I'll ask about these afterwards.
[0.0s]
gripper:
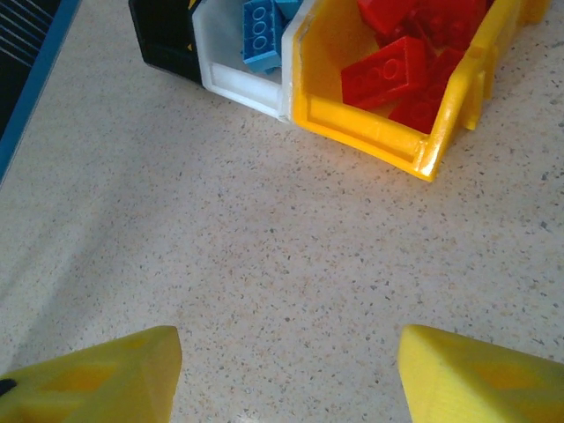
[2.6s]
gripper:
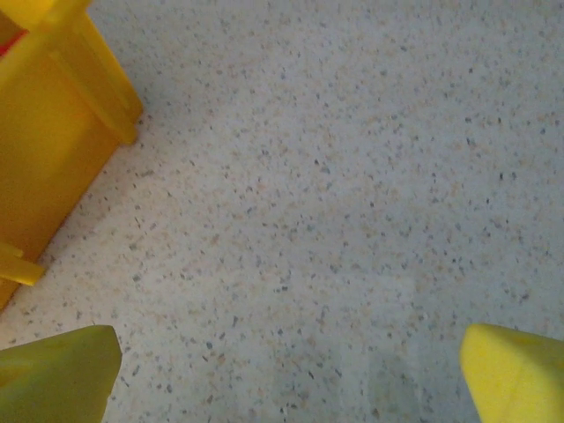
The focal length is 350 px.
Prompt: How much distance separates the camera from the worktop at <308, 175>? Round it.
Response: It's 19 cm away.

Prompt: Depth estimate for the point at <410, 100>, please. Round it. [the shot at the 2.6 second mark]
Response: Approximately 21 cm.

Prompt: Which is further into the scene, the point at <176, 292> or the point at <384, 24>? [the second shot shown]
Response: the point at <384, 24>

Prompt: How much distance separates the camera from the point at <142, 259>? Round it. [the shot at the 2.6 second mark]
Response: 18 cm from the camera.

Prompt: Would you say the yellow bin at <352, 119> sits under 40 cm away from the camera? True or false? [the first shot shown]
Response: True.

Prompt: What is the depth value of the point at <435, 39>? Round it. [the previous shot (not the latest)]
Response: That's 26 cm.

